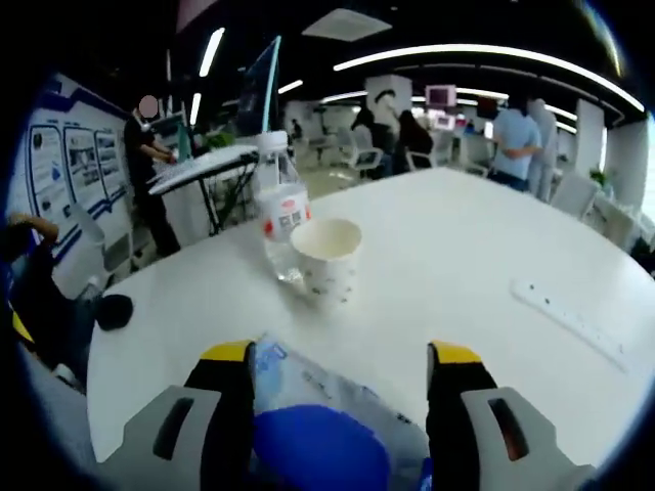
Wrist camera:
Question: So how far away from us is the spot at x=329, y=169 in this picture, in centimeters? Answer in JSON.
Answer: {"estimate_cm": 390}

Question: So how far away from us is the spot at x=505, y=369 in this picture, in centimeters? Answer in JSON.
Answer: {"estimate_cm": 14}

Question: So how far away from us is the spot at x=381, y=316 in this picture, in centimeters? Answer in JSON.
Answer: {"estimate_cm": 22}

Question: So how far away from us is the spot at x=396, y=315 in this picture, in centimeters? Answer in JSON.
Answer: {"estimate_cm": 22}

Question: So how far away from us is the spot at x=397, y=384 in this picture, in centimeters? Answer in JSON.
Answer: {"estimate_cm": 15}

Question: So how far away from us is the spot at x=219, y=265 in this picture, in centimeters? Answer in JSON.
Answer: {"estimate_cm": 31}

